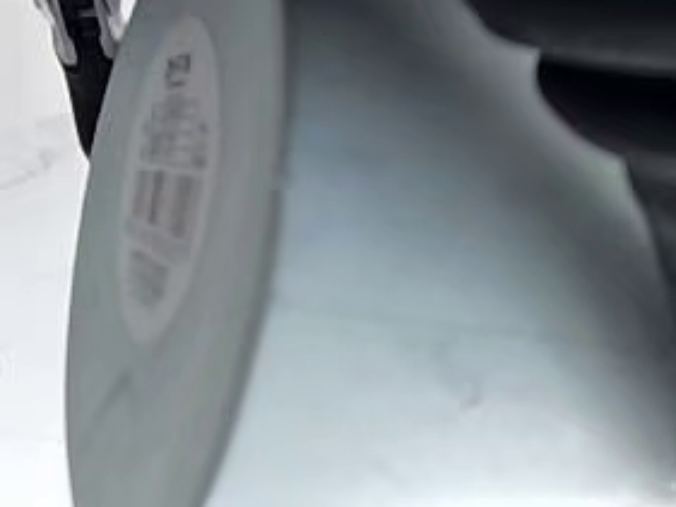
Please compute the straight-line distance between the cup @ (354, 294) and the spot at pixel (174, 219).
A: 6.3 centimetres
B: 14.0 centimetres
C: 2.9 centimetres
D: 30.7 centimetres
C
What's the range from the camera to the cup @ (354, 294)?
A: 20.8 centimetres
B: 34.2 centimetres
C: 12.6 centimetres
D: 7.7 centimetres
D
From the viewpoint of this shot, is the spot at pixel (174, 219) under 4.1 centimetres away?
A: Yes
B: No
B
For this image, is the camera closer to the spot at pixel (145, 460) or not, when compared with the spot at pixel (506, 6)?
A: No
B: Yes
A
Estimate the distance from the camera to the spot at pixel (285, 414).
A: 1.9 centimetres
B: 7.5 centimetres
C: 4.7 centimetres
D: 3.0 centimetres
B
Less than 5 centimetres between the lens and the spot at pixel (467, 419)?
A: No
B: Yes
A
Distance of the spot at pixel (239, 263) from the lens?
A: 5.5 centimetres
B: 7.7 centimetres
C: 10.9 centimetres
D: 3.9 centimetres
B
